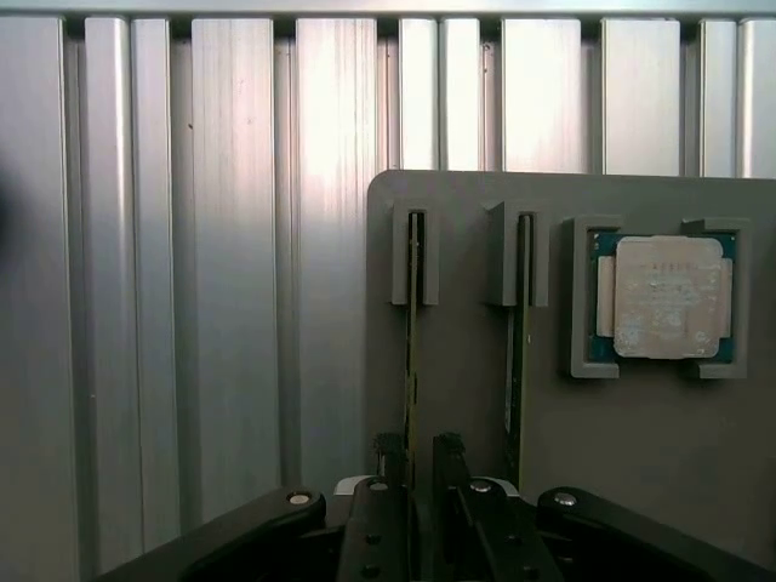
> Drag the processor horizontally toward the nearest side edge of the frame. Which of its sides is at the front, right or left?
right
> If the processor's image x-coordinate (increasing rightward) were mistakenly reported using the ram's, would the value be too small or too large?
too small
